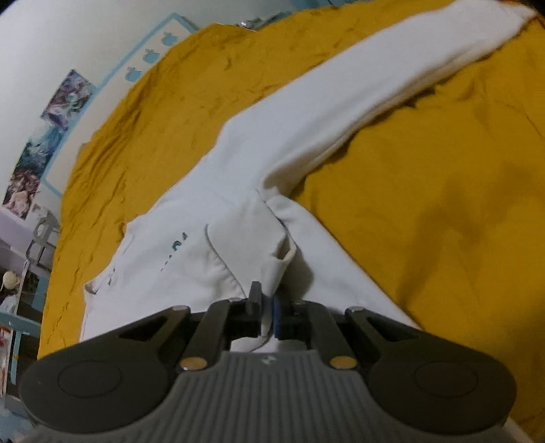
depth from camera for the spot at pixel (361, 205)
14.8 cm

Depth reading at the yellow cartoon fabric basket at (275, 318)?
No yellow cartoon fabric basket in this image

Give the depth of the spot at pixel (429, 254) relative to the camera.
10.4 cm

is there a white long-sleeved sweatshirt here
Yes

